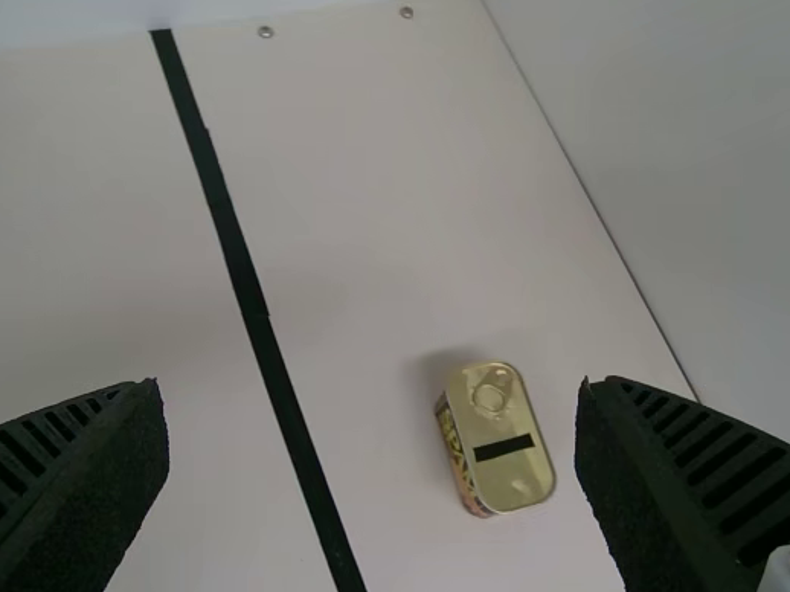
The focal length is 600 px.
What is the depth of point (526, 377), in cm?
46.8
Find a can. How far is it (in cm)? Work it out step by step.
Position in the image: (496, 449)
Opposite edges: (468, 367), (515, 509)
Apparent size = sqrt((515 - 468)^2 + (509 - 367)^2) = 150 px
Actual size ≈ 9.8 cm
Depth = focal length * actual size / apparent size = 600 * 9.8 / 150 = 39.2 cm
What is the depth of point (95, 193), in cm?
45.9
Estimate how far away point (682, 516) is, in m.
0.076
